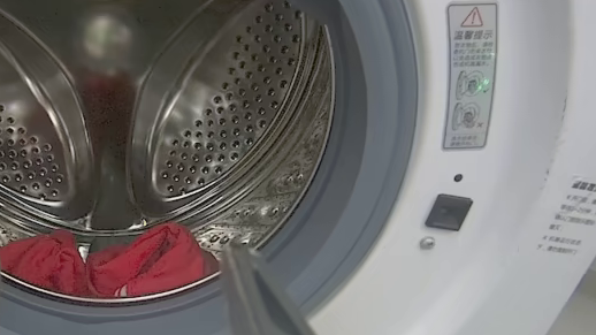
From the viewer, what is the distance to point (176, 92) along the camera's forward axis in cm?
70.9

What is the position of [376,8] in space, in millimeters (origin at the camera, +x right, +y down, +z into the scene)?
(37, -80, 326)

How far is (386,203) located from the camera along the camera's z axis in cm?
37.8

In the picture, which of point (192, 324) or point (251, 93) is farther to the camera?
point (251, 93)

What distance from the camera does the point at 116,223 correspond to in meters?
0.747

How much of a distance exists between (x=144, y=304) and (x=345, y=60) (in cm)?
24.0

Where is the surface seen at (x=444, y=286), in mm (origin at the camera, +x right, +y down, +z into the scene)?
(94, 80, 414)

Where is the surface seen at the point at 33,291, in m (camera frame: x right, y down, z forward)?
(-0.209, 0.100, 0.421)

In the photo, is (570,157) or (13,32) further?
(13,32)

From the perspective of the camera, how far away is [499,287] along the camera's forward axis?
1.326ft

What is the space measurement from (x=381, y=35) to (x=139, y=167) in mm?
470

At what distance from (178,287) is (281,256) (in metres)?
0.098

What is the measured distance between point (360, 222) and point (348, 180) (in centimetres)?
2.8

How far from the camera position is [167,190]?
0.755 m

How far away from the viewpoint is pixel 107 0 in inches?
25.05

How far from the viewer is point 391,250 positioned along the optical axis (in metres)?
0.398

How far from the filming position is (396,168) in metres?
0.371

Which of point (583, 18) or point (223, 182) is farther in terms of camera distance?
point (223, 182)

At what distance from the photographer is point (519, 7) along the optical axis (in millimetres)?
350

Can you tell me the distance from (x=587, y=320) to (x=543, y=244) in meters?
1.214

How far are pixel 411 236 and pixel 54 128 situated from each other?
0.471m
